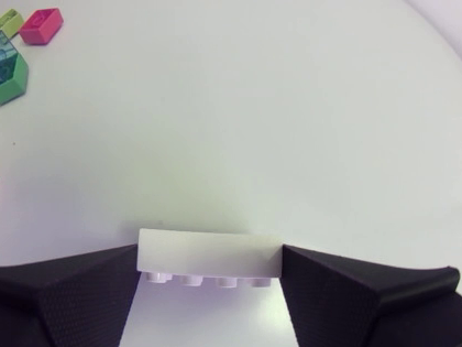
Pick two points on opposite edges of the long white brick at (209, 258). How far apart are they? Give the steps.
Real span: about 2.0 cm
Edges: (208, 278), (211, 233)
Apparent span = sqrt((211 - 208)^2 + (278 - 233)^2) = 45 px
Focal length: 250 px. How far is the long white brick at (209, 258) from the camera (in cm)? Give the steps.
Depth = focal length * real span / apparent span = 250 * 2.0 / 45 = 11.1 cm
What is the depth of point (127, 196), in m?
0.139
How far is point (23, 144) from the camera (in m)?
0.139
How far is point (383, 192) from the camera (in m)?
0.159
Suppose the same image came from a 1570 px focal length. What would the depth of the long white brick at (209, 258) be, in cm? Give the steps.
Depth = focal length * real span / apparent span = 1570 * 2.0 / 45 = 69.8 cm
